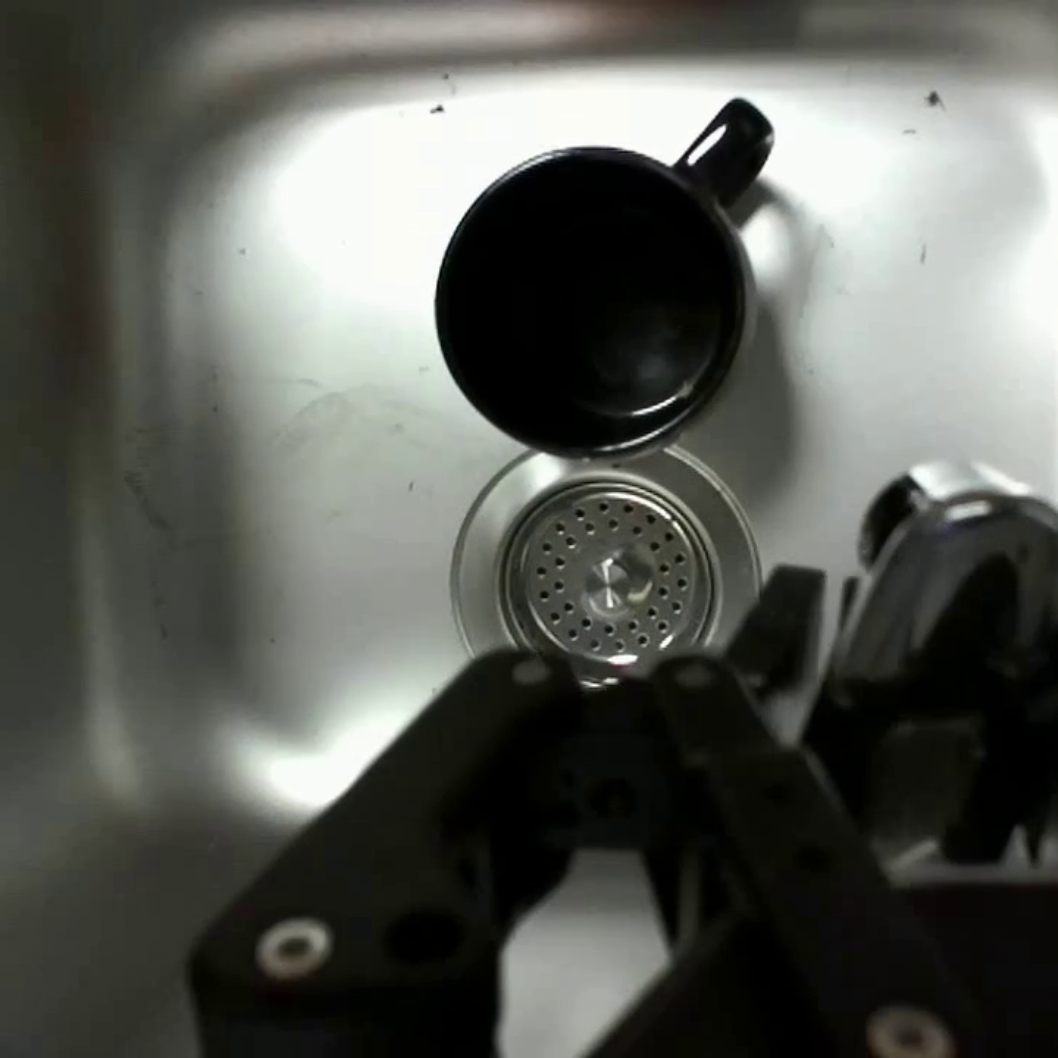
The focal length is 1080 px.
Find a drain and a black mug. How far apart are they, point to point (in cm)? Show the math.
Drain: at (603, 570), depth ≈ 43.4 cm
Black mug: at (597, 291), depth ≈ 37.1 cm
Gap across the image ≈ 9.9 cm
Depth gap = 43.4 - 37.1 = 6.3 cm
Straight-line distance = √(gap across the image² + depth gap²) = √(9.9² + 6.3²) = 11.7 cm
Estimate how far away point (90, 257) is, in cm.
41.0
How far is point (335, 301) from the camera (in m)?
0.43
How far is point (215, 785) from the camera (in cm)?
44.0
